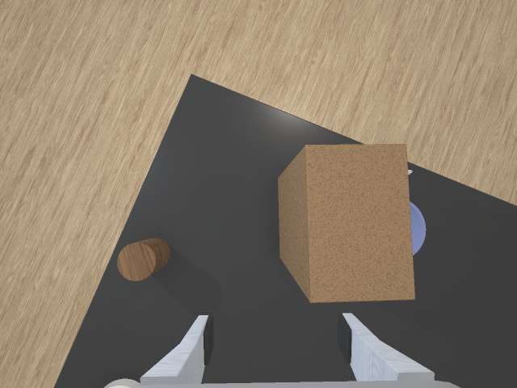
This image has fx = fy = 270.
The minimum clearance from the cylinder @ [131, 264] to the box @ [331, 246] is 18.0 centimeters.
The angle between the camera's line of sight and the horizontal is 86°.
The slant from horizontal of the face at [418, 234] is 49°.
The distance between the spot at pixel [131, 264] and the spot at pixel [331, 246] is 28.5 centimeters.
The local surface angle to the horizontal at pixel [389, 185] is 0°.
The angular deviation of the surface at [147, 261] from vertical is 90°.
